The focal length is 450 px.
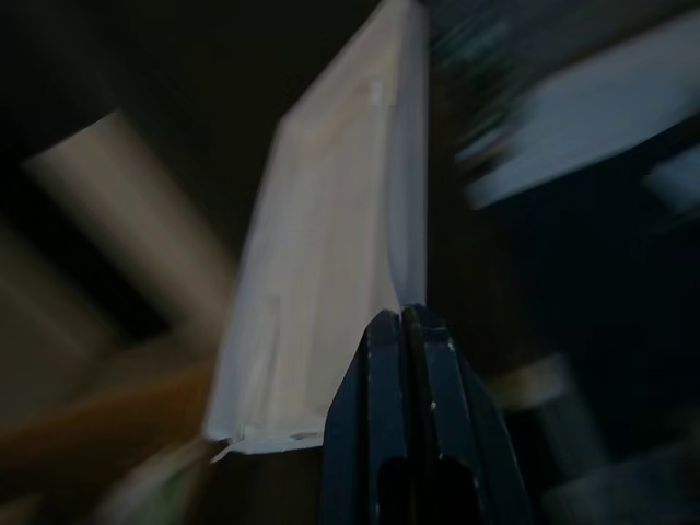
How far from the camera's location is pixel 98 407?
0.85 metres

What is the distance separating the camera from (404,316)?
95mm

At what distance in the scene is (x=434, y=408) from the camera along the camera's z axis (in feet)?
0.23

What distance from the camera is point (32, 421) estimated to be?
84.9 centimetres

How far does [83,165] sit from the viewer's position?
83.2cm

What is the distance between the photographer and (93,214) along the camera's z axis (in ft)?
2.85

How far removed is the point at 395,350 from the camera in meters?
0.08

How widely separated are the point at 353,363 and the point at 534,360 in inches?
34.07

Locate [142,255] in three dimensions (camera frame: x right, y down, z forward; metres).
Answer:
(-0.425, -0.009, 0.886)

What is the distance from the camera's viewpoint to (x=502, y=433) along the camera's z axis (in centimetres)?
7.1

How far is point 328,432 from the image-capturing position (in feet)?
0.23

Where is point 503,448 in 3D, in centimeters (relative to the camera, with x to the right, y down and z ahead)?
(2.3, 2.9, 6.9)

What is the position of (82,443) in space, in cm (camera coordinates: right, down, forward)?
(-52.8, 35.7, 85.3)
